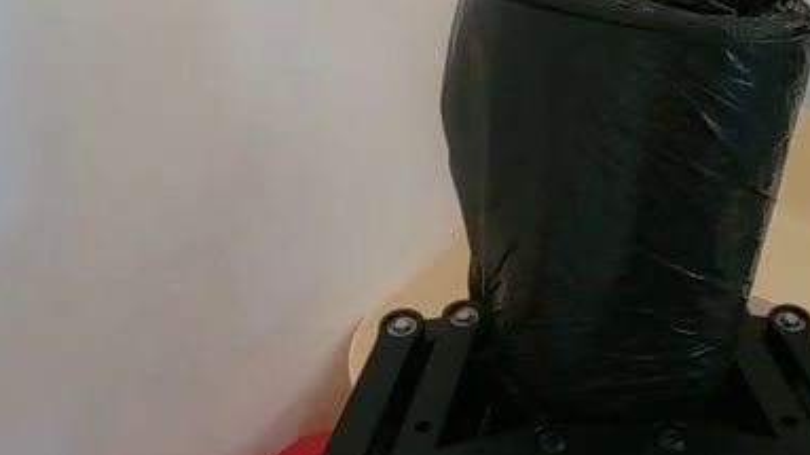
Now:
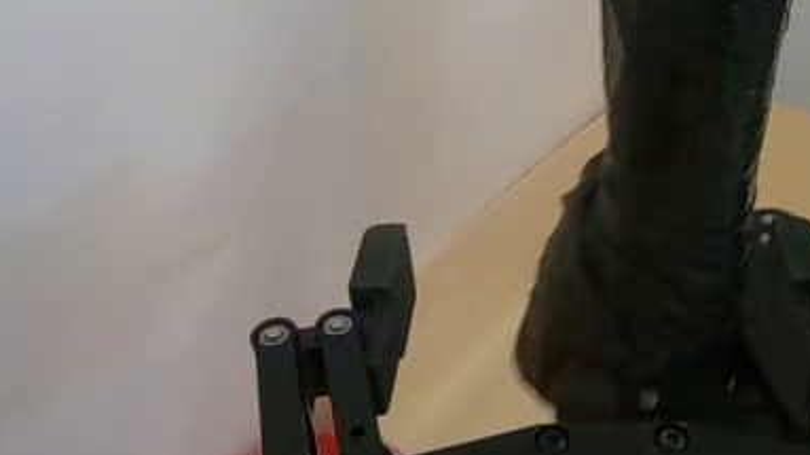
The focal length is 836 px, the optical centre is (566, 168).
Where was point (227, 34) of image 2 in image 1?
[232, 33]
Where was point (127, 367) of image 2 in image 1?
[133, 364]
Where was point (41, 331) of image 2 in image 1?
[47, 328]
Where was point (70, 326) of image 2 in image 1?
[76, 324]
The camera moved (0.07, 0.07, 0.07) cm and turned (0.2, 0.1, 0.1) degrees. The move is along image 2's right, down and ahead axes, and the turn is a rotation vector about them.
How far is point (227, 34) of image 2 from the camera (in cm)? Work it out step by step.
Match in image 1: (232, 33)
Lens distortion: small
With the camera's turn undone = (232, 33) rotated by (-0.2, -0.1, -0.1) degrees = (230, 36)
Parallax in x = 230 - 227 = 3 px, too small to triangulate
Estimated depth ~ 22.5 cm
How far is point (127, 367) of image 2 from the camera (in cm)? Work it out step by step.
Match in image 1: (133, 364)
Lens distortion: small
With the camera's turn undone = (133, 364) rotated by (-0.2, -0.1, -0.1) degrees = (131, 368)
Parallax in x = 131 - 127 = 4 px, too small to triangulate
Estimated depth ~ 22.7 cm
